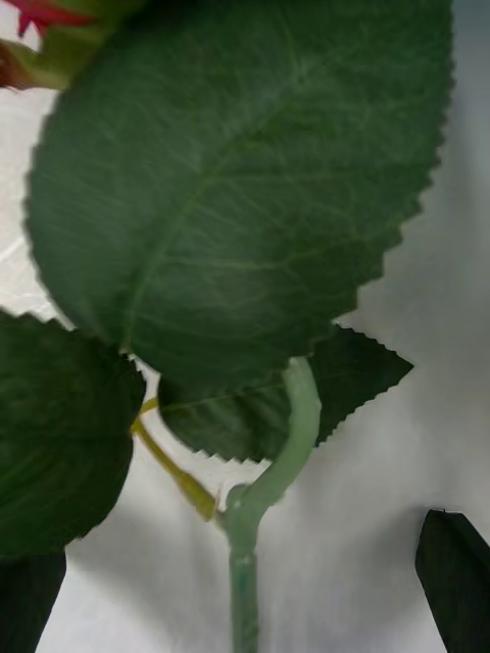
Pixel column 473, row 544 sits 8.5 centimetres from the camera.
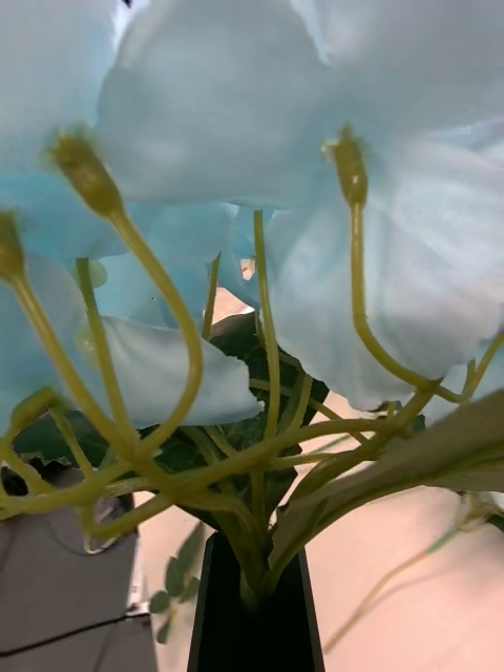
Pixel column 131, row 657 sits 129.6 centimetres from the camera.
